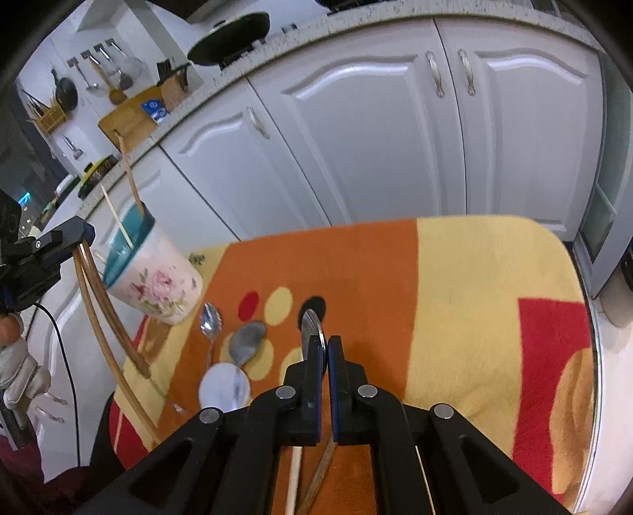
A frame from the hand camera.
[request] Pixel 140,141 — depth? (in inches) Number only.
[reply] 29.3
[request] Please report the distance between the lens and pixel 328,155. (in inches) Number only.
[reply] 22.9
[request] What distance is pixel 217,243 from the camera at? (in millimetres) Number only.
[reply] 937
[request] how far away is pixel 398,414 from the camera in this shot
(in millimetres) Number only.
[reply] 65
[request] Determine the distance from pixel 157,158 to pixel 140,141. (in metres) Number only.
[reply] 0.326
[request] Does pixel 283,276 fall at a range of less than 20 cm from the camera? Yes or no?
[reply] no
